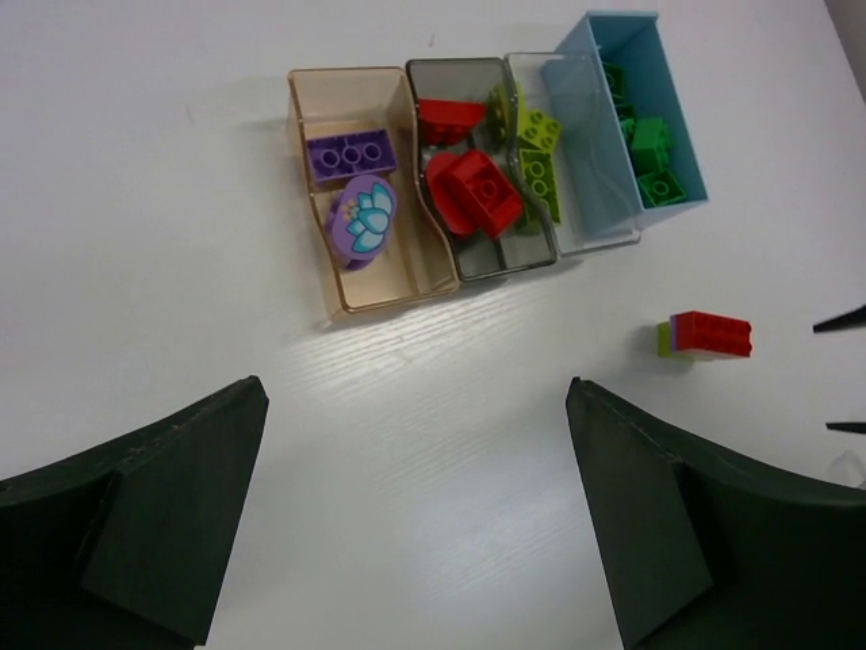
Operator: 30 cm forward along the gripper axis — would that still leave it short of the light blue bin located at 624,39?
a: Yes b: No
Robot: a
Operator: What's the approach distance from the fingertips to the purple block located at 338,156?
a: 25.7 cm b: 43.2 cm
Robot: a
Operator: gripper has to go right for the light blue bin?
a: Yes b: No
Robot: a
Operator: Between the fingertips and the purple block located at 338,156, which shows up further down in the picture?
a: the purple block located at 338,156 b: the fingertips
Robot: b
